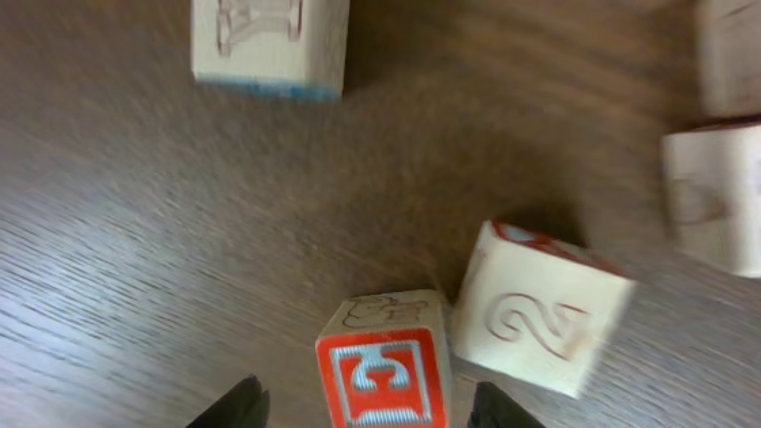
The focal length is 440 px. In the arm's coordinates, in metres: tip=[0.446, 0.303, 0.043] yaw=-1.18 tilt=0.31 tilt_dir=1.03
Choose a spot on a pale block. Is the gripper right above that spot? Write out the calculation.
Pale block: at (733, 162)
Where the gripper would land: (376, 372)
Gap right in the picture ≈ 0.070 m
Gap up in the picture ≈ 0.052 m
Picture right, in the arm's axes = (cos(yaw), sin(yaw)) = (cos(-1.18), sin(-1.18)) = (0.381, -0.925)
Picture up, in the arm's axes = (-sin(yaw), cos(yaw)) = (0.925, 0.381)
Move = gap right × picture right + gap up × picture up = 0.070 × (0.381, -0.925) + 0.052 × (0.925, 0.381) = (0.075, -0.045) m
Target = tip + move = (0.446, 0.303) + (0.075, -0.045) = (0.521, 0.258) m
Length of the move = √(0.075² + (-0.045)²) = 0.087 m
Lined up (within 0.02 m)? 0.087 ≥ 0.02, so no
